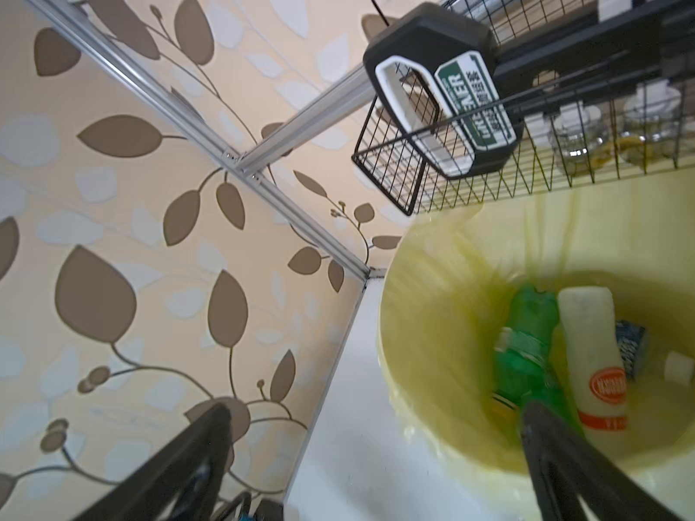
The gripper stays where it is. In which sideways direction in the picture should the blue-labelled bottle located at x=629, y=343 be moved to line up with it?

left

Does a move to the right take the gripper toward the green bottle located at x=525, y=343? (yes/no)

Yes.

